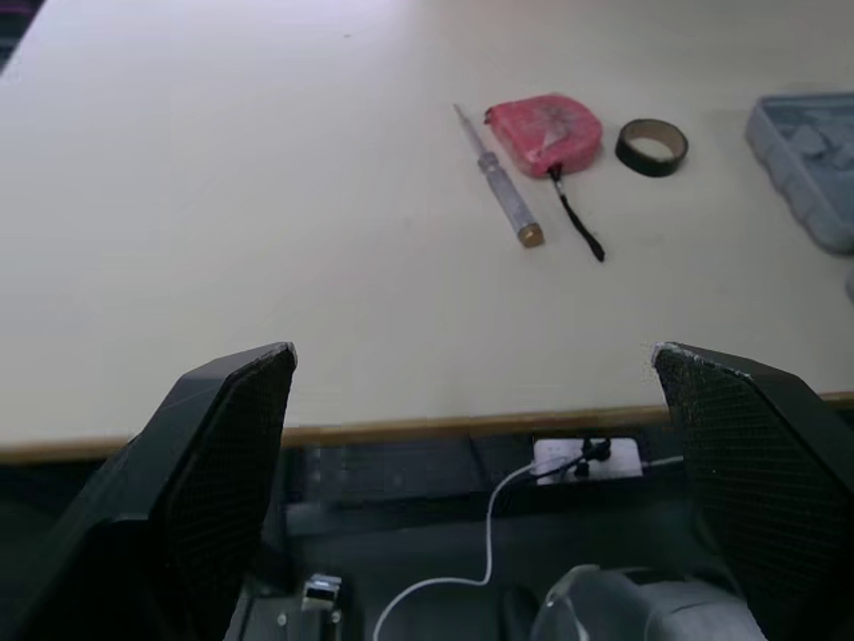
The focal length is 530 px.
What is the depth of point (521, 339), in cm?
25.4
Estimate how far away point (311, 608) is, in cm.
74.2
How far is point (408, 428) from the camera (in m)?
0.230
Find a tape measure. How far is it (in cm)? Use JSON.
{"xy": [545, 134], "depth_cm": 31.1}
